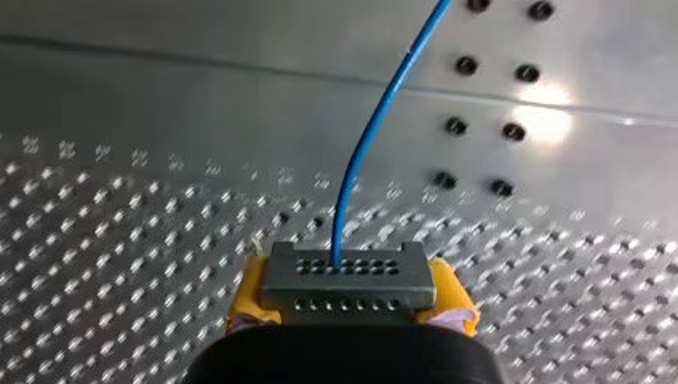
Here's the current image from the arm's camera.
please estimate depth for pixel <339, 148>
257 mm

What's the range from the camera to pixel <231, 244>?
276 mm

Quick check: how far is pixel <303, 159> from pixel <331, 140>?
19 mm

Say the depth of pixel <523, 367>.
292 mm

